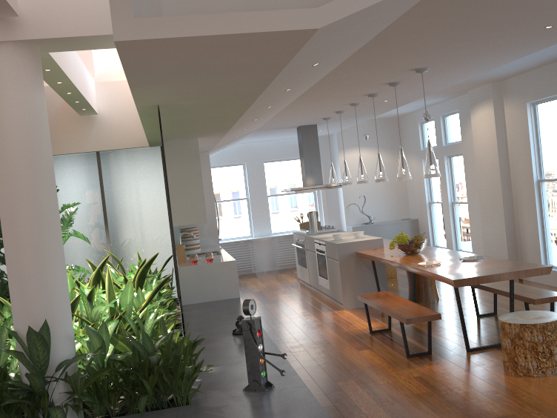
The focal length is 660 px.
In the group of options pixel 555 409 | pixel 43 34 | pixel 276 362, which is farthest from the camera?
pixel 276 362

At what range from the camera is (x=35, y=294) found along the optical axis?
378cm

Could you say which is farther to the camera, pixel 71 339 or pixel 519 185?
pixel 519 185

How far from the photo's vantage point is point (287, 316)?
8.12 m

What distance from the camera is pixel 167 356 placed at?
3.92 meters

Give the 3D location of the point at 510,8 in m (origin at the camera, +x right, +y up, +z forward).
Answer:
(1.41, 1.22, 3.97)

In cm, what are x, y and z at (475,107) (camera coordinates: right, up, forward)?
(284, 145, 939)

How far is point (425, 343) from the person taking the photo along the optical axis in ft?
20.1

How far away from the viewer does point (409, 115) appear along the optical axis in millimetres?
12235

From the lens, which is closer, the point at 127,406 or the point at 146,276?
the point at 127,406

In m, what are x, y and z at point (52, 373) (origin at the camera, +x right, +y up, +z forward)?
(-1.30, -0.94, 3.81)

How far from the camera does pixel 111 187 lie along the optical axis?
318 inches

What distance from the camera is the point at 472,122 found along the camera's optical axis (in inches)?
375

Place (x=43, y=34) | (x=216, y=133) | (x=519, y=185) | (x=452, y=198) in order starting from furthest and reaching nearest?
(x=452, y=198)
(x=519, y=185)
(x=216, y=133)
(x=43, y=34)

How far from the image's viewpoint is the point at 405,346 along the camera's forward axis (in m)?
5.69

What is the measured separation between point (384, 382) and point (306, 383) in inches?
24.9

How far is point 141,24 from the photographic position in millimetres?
2751

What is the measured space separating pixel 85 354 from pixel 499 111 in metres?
6.99

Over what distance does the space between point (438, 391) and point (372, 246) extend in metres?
3.56

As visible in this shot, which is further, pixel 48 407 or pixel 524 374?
pixel 524 374

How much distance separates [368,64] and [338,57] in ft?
2.76

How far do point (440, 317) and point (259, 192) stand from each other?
7.63 metres

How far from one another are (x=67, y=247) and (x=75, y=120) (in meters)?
1.54
